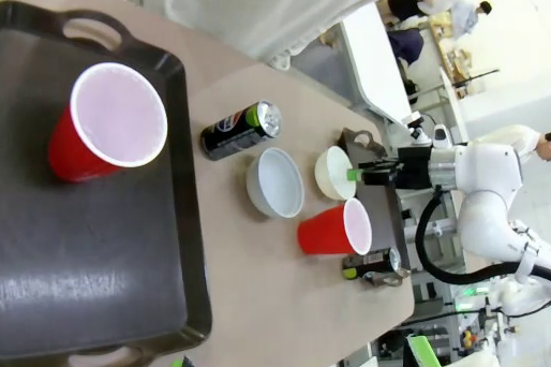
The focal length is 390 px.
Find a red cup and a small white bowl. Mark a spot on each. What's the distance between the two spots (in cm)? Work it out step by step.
Red cup: pixel (339, 231), depth ≈ 62.5 cm
Small white bowl: pixel (274, 179), depth ≈ 63.3 cm
Gap in the image plane ≈ 13.4 cm
Depth gap = 63.3 - 62.5 = 0.8 cm
Distance = √(gap in the image plane² + depth gap²) = √(13.4² + 0.8²) = 13.4 cm
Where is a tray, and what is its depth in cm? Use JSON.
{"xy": [91, 266], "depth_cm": 36.5}
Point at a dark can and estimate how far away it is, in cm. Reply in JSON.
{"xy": [253, 126], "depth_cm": 48.1}
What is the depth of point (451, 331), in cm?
249.4
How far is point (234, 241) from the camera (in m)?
0.55
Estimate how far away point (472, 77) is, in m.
3.69
